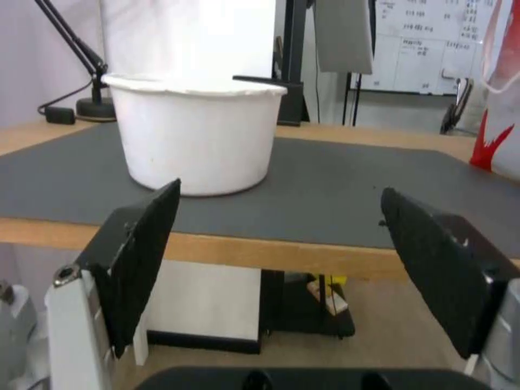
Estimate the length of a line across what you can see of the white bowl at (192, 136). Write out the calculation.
Actual size ≈ 18.6 cm
Edges: (120, 133), (272, 140)
Size in pixels = √((272 - 120)² + (140 - 133)²) = 152 px
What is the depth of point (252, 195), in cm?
33.9
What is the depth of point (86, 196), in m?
0.298
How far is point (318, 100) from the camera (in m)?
2.792
